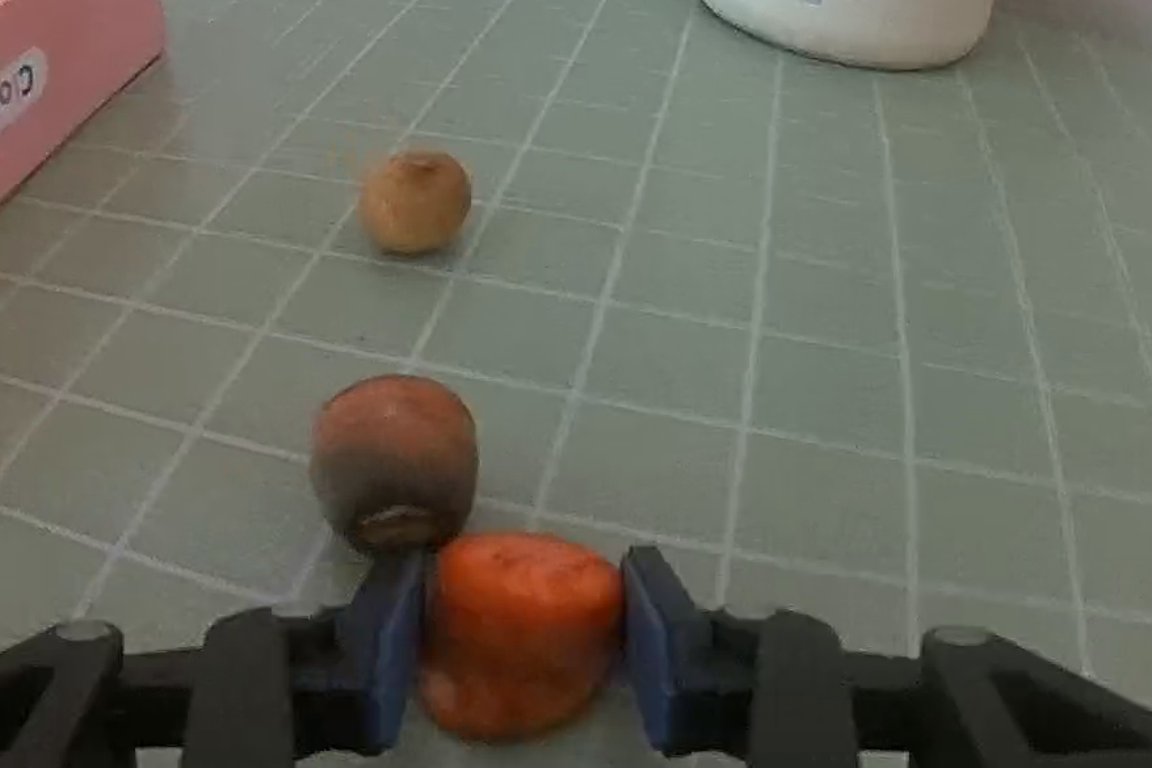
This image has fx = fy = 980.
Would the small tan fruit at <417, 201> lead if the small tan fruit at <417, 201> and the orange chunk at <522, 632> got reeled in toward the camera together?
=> no
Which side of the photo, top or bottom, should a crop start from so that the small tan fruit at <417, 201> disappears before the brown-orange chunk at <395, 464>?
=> top
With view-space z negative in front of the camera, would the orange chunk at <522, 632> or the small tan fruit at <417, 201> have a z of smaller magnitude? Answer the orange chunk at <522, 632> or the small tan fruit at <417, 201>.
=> the orange chunk
